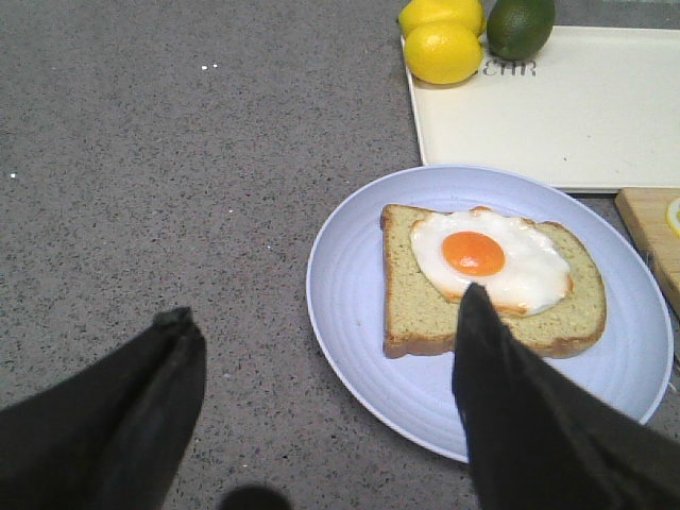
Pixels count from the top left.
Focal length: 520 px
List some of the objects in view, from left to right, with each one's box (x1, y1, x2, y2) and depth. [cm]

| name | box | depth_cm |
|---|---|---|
| light purple plate | [306, 166, 673, 461] | 31.7 |
| bread slice | [380, 204, 607, 358] | 31.9 |
| yellow lemon | [404, 21, 482, 84] | 48.8 |
| white tray | [407, 27, 680, 192] | 50.7 |
| fried egg | [410, 207, 573, 316] | 33.3 |
| green avocado | [487, 0, 556, 61] | 52.2 |
| wooden cutting board | [615, 188, 680, 316] | 39.7 |

